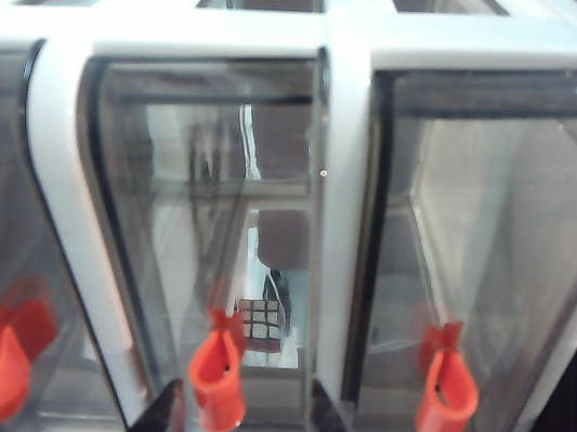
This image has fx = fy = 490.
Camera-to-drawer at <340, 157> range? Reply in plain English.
Seen from the camera, the drawer at <340, 157> lies at a depth of 3.2 inches.

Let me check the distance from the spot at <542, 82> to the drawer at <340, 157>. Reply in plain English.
The spot at <542, 82> and the drawer at <340, 157> are 1.4 inches apart.

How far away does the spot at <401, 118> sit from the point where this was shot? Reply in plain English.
The picture puts the spot at <401, 118> at a depth of 3.2 inches.

